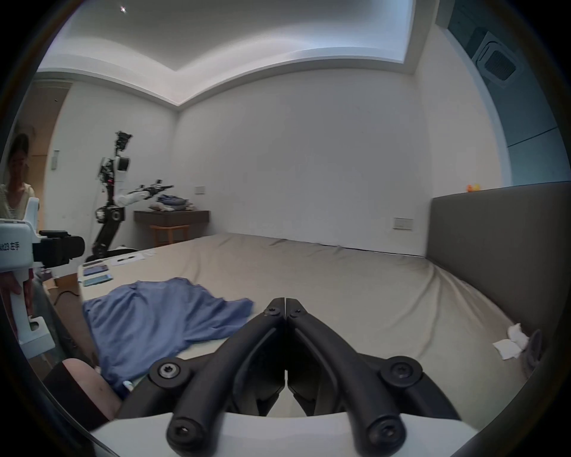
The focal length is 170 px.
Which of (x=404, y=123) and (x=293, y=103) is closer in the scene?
(x=404, y=123)

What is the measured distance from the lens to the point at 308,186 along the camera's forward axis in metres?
1.443

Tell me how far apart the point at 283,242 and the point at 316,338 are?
1417mm

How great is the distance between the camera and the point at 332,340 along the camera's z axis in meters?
0.062

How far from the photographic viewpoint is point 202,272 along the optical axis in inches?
28.36

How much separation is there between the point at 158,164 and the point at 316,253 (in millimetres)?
2464

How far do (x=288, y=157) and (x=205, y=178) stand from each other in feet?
3.491

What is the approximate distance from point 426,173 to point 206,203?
2.306 meters

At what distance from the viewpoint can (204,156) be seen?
181.6cm

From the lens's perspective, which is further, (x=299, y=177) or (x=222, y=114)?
(x=222, y=114)

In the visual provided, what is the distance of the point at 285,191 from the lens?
1.522 metres

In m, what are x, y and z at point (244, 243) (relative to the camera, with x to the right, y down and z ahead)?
(-0.334, 0.122, 1.336)

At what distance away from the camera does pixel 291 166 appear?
1.477 meters

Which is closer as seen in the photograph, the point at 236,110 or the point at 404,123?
the point at 404,123

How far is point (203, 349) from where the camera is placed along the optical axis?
295mm

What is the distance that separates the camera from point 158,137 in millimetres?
1789

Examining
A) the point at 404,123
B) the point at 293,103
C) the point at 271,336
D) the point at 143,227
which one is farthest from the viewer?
the point at 143,227

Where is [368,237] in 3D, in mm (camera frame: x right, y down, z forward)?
(701, 77, 1315)

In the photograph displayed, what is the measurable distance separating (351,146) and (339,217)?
637 millimetres

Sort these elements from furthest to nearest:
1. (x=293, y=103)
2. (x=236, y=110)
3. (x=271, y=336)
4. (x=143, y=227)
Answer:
(x=143, y=227), (x=236, y=110), (x=293, y=103), (x=271, y=336)

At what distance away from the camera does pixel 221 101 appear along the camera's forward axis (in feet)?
5.471

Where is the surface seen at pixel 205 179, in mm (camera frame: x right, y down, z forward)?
(-959, -589, 1835)

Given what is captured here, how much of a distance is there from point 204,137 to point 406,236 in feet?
8.133
